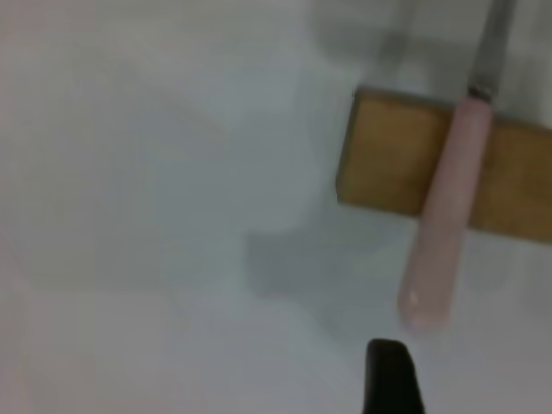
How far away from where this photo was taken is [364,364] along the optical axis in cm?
22.0

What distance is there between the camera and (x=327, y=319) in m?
0.217

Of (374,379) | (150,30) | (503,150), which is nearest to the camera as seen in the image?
(374,379)

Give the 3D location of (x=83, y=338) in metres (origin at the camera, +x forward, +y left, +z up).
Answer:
(0.223, 0.069, -0.048)

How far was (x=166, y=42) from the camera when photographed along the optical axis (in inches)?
7.97

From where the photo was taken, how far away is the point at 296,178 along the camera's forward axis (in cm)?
20.8

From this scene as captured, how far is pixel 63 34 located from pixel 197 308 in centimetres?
10.2

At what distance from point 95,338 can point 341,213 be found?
9.9 centimetres

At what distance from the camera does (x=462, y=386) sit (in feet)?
0.718

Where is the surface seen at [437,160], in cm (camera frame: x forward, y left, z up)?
(18.1, -4.8, 1.4)

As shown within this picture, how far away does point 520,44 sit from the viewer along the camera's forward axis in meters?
0.197

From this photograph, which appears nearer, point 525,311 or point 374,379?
point 374,379

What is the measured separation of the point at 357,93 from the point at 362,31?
0.077 feet

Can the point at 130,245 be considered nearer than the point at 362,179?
No

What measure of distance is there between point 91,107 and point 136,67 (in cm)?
2.1

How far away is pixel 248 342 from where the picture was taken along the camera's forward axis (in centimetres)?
22.0

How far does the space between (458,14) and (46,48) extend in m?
0.133

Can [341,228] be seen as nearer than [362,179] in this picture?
No

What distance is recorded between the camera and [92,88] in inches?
8.12

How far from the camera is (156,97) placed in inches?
8.10

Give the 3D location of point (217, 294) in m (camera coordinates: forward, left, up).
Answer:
(0.217, 0.021, -0.031)

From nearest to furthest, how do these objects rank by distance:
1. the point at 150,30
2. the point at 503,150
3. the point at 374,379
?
the point at 374,379
the point at 503,150
the point at 150,30

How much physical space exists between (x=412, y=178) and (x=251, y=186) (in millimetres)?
56
